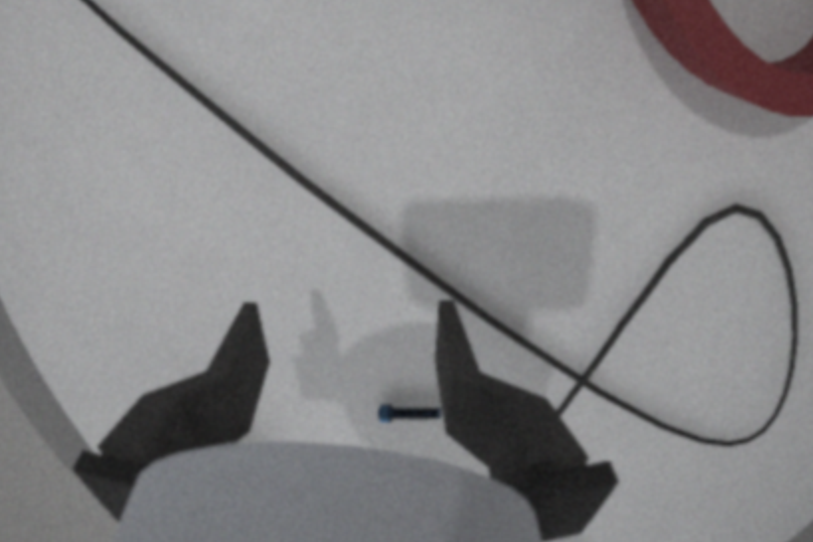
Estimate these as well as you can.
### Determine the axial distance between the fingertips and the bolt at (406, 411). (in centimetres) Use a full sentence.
Along where the gripper points, the separation between its tips and the bolt at (406, 411) is 3.6 centimetres.

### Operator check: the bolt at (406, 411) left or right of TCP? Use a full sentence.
To center on the bolt at (406, 411), the arm must translate right.

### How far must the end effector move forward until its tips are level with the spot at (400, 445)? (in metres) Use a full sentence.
The along-axis distance from the fingertips to the spot at (400, 445) works out to 0.043 metres.

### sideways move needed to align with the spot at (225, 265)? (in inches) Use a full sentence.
The left/right displacement of the spot at (225, 265) relative to the tool tip is 2.2 inches left.

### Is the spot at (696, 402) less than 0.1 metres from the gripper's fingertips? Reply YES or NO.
NO

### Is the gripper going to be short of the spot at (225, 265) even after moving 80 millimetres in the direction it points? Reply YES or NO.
NO

